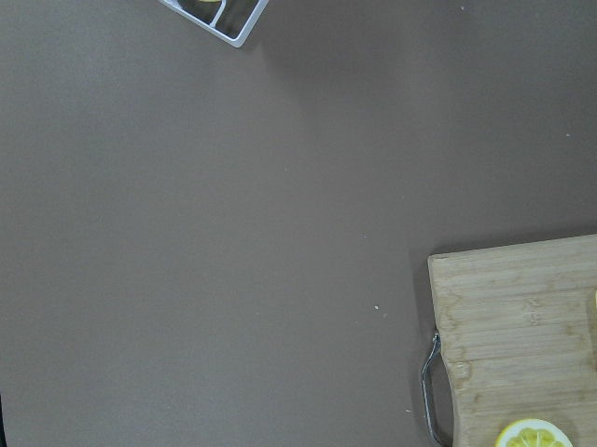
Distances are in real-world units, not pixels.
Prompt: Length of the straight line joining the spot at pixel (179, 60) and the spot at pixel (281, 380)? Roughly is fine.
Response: Just about 29 cm.

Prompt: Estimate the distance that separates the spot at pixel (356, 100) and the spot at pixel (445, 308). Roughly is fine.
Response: About 18 cm.

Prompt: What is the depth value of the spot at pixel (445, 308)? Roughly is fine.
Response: The camera is 34 cm from the spot at pixel (445, 308).

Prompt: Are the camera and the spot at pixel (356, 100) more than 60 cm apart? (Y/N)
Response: N

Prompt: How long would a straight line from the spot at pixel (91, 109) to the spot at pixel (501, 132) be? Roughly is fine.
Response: ~35 cm

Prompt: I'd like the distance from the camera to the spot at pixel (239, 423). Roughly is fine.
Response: Roughly 37 cm.

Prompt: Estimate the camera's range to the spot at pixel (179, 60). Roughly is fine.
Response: That's 38 cm.

